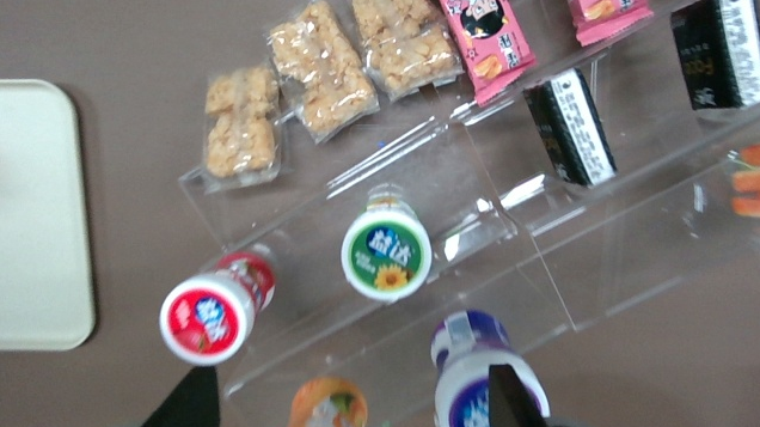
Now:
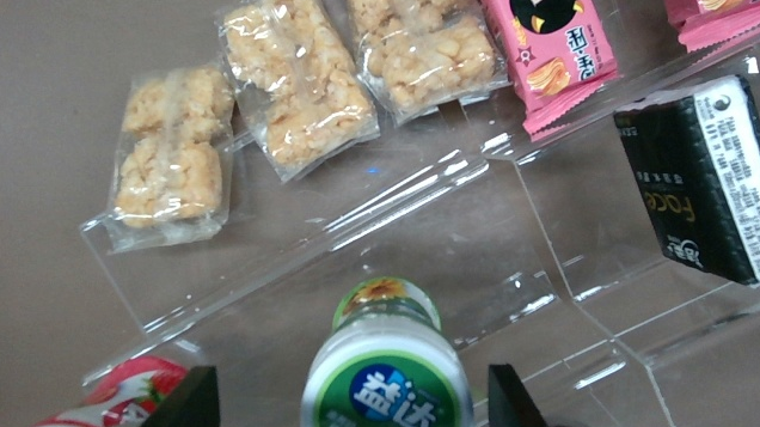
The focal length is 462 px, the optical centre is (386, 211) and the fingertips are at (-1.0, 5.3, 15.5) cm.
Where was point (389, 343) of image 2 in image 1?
[385, 216]
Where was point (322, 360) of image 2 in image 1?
[350, 228]
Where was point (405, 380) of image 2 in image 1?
[394, 235]
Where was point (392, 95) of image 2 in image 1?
[387, 82]
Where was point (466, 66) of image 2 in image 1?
[434, 61]
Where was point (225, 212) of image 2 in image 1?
[278, 164]
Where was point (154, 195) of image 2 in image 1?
[233, 154]
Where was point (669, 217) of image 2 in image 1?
[552, 151]
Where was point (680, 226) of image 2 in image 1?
[557, 156]
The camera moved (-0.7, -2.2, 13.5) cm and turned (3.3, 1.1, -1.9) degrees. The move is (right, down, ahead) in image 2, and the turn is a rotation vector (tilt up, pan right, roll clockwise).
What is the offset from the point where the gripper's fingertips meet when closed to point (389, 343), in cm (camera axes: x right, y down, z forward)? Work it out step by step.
Match in image 1: (385, 216)
Lens distortion: small
With the camera's turn undone = (385, 216) rotated by (-3.3, -1.1, 1.9) degrees = (376, 242)
Disparity in y = 242 - 343 = -101 px
Pixels from centre = 242 - 211 = 31 px
Depth = (focal length * move down - pixels from centre * move ahead) / disparity = (462 * (-2.2) - 31 * 13.5) / (-101) = (-1016.4 - 418.5) / (-101) = -1434.9 / (-101) = 14.2 cm
Right of the camera = (x - centre x) * depth / focal length = (389 - 386) * 14.2 / 462 = 0.1 cm
Down from the camera = (y - centre y) * depth / focal length = (343 - 211) * 14.2 / 462 = 4.1 cm
From the fingertips = (right, down, depth) - fingertips = (0.1, 4.1, 14.2) - (-1.0, 5.3, 15.5) = (1.1, -1.2, -1.3) cm
Between the fingers? maybe
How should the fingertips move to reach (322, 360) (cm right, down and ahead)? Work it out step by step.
Match in image 1: (350, 228)
Lens distortion: small
With the camera's turn undone = (350, 228) rotated by (-3.3, -1.1, 1.9) degrees = (340, 253)
Disparity in y = 253 - 360 = -107 px
Pixels from centre = 253 - 211 = 42 px
Depth = (focal length * move down - pixels from centre * move ahead) / disparity = (462 * (-2.2) - 42 * 13.5) / (-107) = (-1016.4 - 567) / (-107) = -1583.4 / (-107) = 14.8 cm
Right of the camera = (x - centre x) * depth / focal length = (322 - 386) * 14.8 / 462 = -2.1 cm
Down from the camera = (y - centre y) * depth / focal length = (360 - 211) * 14.8 / 462 = 4.8 cm
From the fingertips = (right, down, depth) - fingertips = (-2.1, 4.8, 14.8) - (-1.0, 5.3, 15.5) = (-1.1, -0.5, -0.7) cm
Between the fingers? yes
